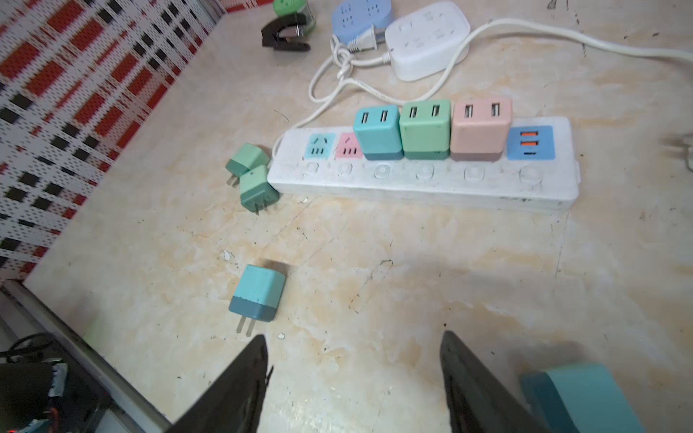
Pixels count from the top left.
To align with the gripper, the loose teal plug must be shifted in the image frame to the right.
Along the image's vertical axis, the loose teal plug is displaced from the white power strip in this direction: down.
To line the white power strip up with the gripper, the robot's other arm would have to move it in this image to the left.
